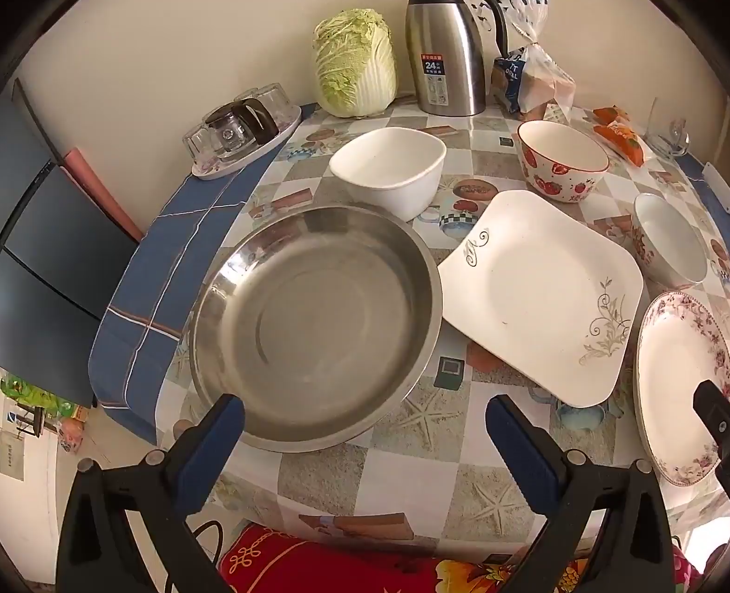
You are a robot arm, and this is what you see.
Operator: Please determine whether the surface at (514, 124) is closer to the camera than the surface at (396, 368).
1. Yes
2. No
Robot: 2
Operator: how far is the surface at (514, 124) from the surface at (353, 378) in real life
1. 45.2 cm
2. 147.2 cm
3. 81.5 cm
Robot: 1
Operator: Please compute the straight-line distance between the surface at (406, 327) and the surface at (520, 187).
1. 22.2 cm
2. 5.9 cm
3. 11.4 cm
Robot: 1
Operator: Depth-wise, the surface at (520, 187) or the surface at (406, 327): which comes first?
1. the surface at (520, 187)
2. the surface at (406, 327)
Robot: 2
